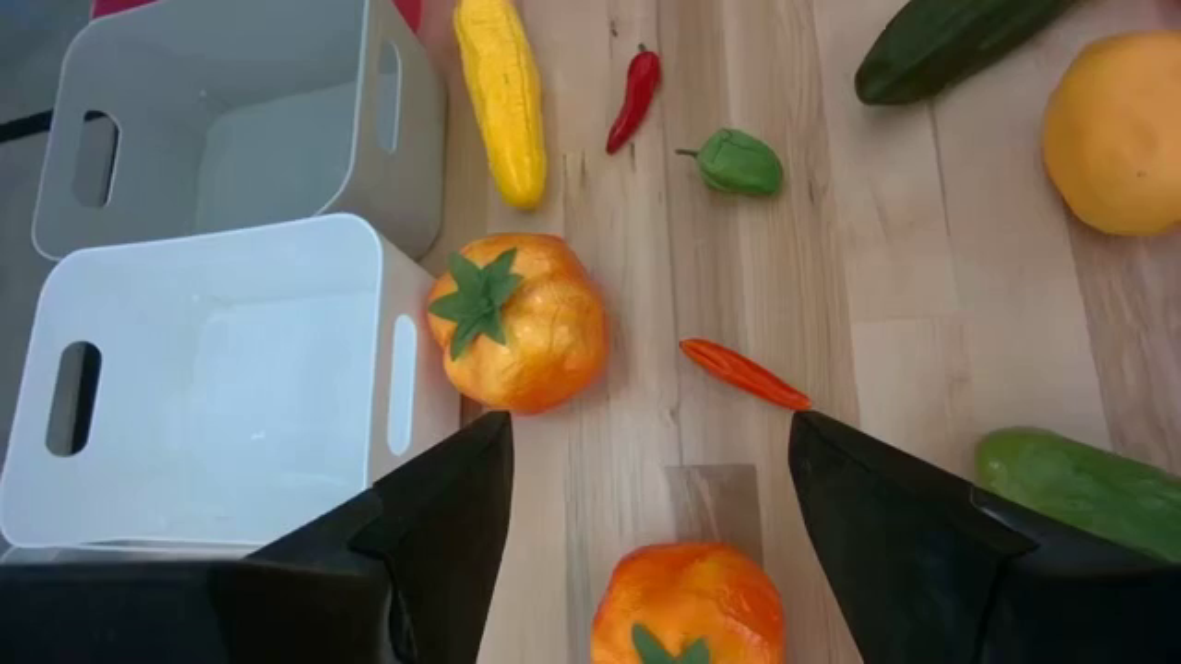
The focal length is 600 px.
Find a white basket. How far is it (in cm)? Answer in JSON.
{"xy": [272, 102], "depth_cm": 38.2}
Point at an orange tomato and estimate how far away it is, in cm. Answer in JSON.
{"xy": [691, 589], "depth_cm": 20.2}
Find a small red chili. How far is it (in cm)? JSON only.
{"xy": [646, 63], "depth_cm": 30.2}
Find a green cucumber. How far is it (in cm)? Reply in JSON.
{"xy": [1089, 487], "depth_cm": 20.1}
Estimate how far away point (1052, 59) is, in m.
0.26
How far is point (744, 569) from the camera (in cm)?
21.7
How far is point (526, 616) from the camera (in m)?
0.27
